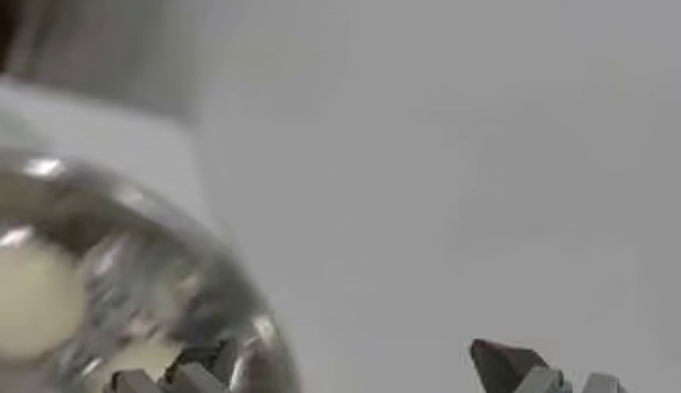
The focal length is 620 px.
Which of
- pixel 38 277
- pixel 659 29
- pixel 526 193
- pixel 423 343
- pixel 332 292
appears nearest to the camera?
pixel 38 277

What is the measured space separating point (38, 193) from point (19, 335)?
9.8 centimetres

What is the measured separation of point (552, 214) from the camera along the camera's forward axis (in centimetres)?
44.9

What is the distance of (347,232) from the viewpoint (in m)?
0.63

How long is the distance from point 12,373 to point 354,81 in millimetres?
429

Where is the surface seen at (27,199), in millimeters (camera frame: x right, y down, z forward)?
(-200, 2, 390)

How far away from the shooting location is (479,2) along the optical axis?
52.4 cm

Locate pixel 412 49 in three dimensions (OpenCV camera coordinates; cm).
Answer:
(6.7, -13.7, 58.4)

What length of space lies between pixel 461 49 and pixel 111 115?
0.42 m

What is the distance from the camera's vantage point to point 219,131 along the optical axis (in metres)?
0.85

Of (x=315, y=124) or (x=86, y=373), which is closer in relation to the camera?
(x=86, y=373)

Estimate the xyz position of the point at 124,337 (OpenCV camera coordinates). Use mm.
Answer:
(-136, 89, 385)

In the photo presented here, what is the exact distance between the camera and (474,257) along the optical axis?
503 mm

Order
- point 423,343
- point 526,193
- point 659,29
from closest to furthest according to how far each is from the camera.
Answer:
point 659,29 → point 526,193 → point 423,343

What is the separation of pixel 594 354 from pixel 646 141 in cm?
14.4

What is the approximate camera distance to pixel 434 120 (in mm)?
553

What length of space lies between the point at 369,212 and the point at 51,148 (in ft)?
1.11

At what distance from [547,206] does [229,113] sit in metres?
0.50

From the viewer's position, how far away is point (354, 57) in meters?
0.65

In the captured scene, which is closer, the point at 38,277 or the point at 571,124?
the point at 38,277

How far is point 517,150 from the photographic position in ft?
1.57

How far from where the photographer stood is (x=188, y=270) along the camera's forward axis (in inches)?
16.78
